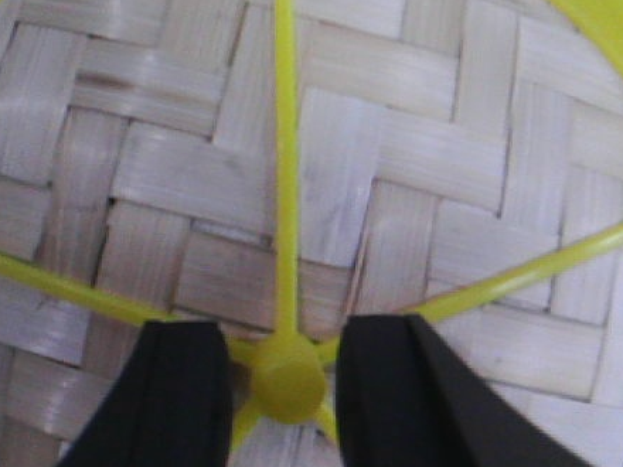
Question: Give me the depth of point (x=190, y=157).
A: 0.24 m
B: 0.14 m
Answer: B

Question: Please determine how far apart point (x=116, y=258) and point (x=561, y=91) are.
A: 0.05 m
B: 0.48 m
C: 0.22 m
D: 0.10 m
Answer: D

Question: How far from point (x=106, y=252) is point (x=43, y=163)?
A: 0.02 m
B: 0.04 m
Answer: A

Question: Depth of point (x=106, y=252) from the viewer?
A: 0.04 m
B: 0.08 m
C: 0.14 m
D: 0.02 m
Answer: C

